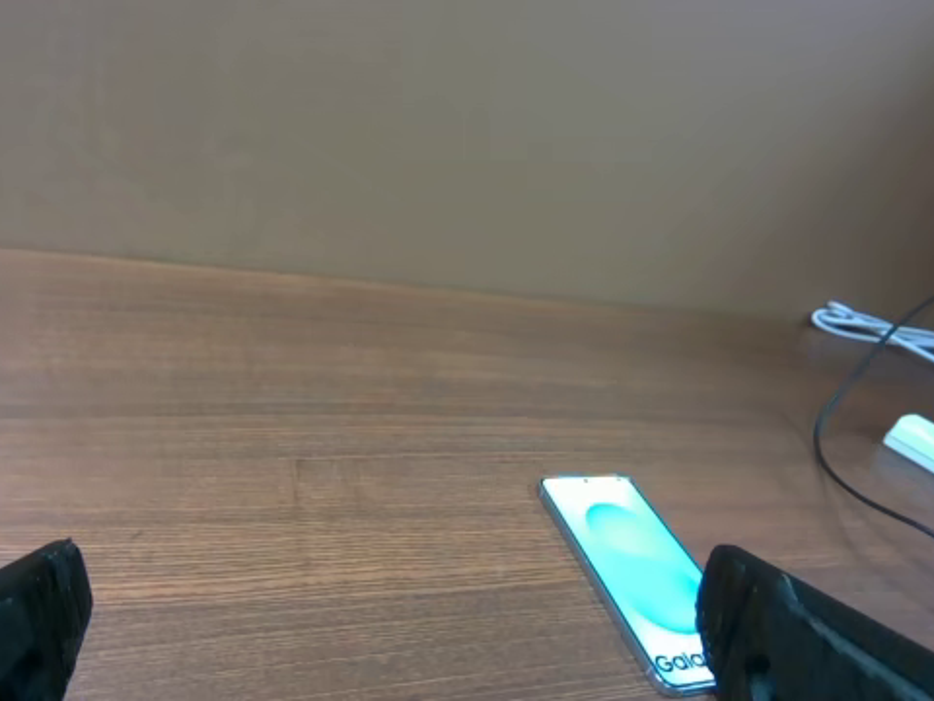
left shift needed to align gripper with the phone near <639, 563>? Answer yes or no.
no
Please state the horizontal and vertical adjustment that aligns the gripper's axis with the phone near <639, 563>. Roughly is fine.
right by 0.13m, down by 0.19m
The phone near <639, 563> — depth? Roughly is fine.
around 0.36m
